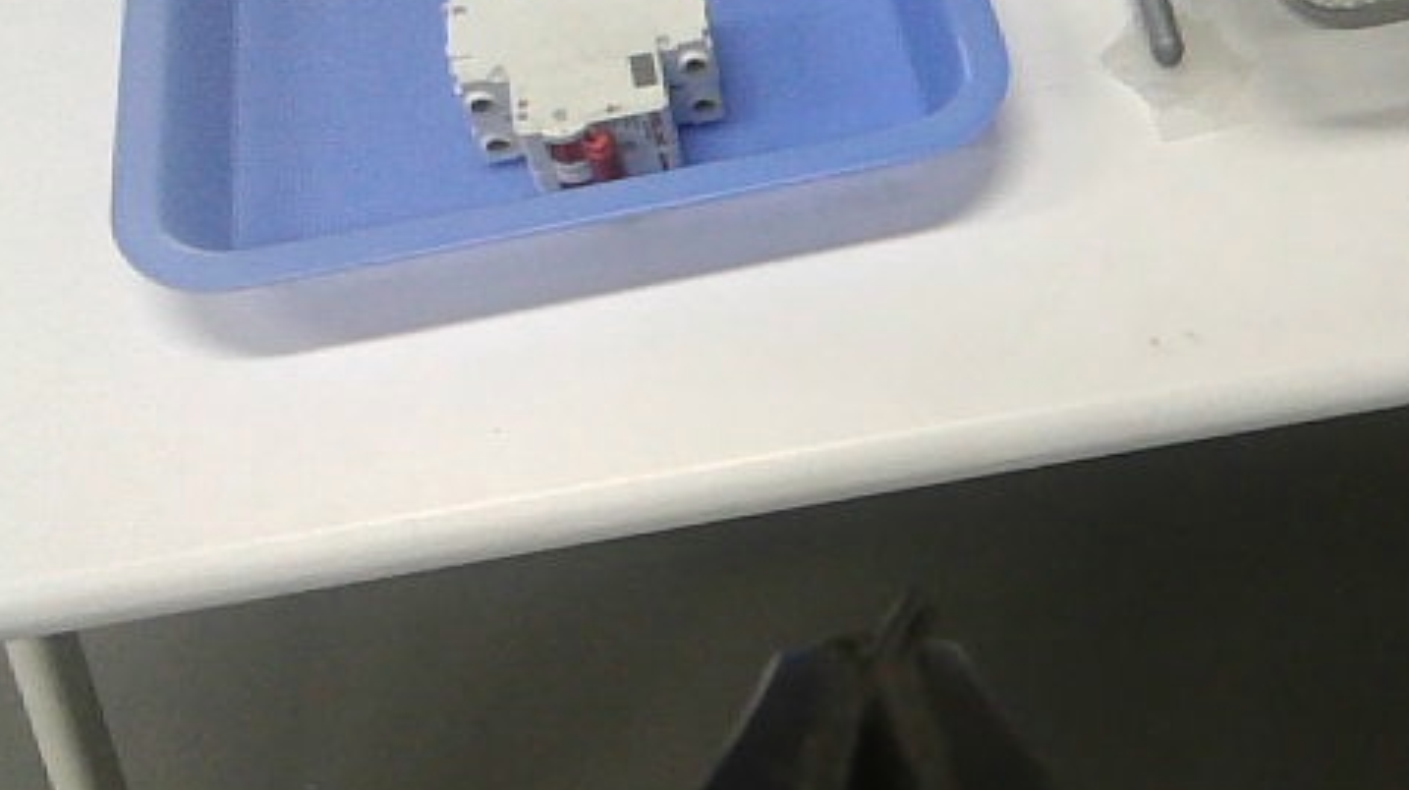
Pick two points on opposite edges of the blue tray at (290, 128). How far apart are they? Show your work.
True size: about 26.5 cm
Edge pixels: (125, 28), (994, 28)
Size in the image = 994 - 125 = 869 px
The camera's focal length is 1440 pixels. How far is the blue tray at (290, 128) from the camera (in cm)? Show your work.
Depth = focal length * true size / size in the image = 1440 * 26.5 / 869 = 43.9 cm
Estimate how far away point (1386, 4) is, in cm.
40.9
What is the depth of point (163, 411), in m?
0.41
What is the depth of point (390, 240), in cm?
40.4
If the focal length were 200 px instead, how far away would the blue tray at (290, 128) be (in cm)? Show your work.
Depth = focal length * true size / size in the image = 200 * 26.5 / 869 = 6.1 cm
